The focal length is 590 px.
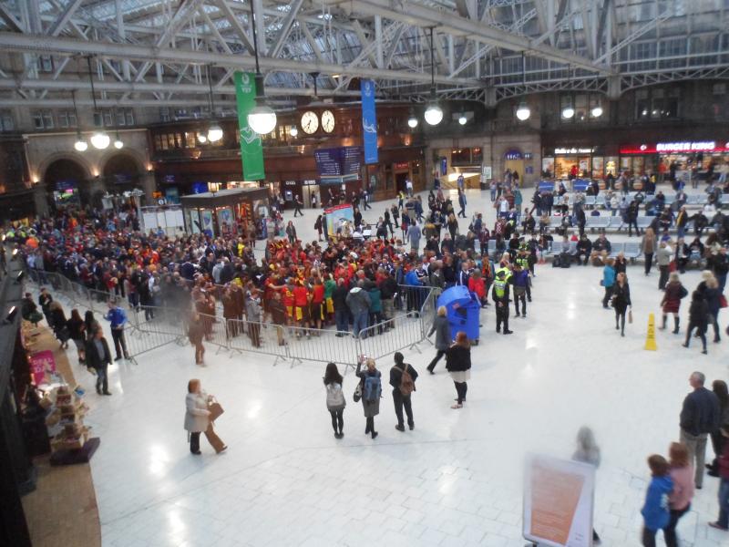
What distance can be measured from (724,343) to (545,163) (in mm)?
27249

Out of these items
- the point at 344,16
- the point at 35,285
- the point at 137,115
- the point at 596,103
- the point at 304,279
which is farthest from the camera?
the point at 137,115

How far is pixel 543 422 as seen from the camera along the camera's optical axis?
8.91 metres

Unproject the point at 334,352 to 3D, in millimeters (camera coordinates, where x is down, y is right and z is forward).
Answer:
(1683, -632, 12547)

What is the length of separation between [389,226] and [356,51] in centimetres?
1867

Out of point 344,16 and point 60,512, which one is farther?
point 344,16

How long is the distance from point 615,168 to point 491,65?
952cm

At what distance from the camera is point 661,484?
18.3ft

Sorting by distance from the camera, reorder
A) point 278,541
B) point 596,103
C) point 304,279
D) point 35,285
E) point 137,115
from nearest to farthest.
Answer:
point 278,541 → point 304,279 → point 35,285 → point 596,103 → point 137,115

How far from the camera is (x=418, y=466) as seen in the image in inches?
322

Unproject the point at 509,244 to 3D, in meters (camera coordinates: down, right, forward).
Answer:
(-0.91, 4.59, 18.55)

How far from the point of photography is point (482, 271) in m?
14.7

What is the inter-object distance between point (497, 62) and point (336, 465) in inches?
1242

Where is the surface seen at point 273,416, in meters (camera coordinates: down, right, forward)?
(2.43, -1.54, 10.00)

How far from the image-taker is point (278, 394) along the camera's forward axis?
10.8m

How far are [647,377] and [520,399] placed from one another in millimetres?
2392

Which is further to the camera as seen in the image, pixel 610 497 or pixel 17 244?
pixel 17 244

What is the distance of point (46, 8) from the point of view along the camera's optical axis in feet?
98.5

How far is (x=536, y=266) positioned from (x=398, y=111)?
73.2ft

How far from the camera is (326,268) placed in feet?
53.1

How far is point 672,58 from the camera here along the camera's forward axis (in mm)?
29438

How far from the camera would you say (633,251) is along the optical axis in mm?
18078

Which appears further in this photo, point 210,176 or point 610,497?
point 210,176
